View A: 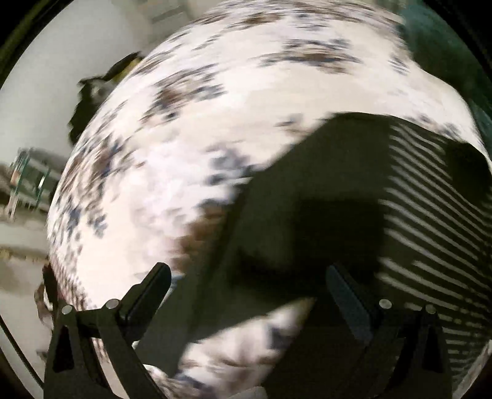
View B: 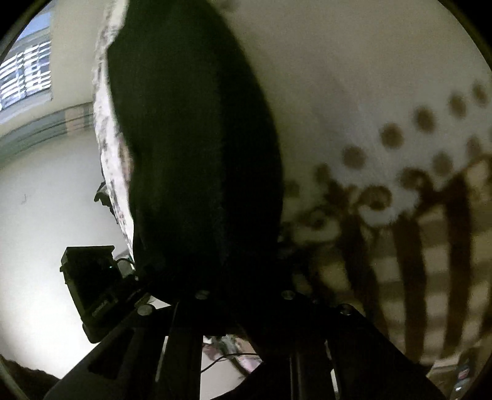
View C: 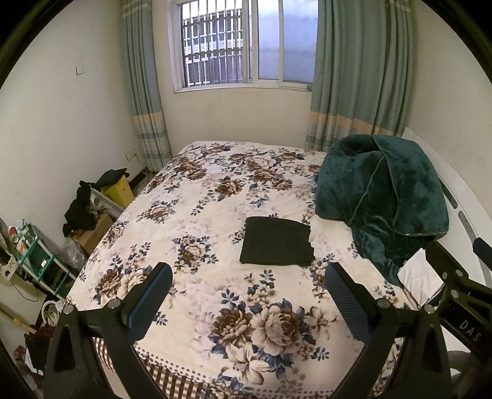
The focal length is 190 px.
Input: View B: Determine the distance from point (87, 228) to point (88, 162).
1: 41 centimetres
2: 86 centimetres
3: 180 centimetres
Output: 2
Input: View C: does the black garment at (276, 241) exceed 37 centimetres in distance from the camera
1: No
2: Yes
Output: 2
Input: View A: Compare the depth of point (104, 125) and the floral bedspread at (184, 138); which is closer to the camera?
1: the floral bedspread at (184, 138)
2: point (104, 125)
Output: 1
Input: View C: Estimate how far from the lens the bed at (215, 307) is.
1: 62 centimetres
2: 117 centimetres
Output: 1
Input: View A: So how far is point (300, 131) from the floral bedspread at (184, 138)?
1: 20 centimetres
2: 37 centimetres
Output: 1
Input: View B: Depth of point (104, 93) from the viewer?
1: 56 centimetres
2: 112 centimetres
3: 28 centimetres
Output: 1
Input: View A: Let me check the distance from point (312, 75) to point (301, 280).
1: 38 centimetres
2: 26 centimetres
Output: 1
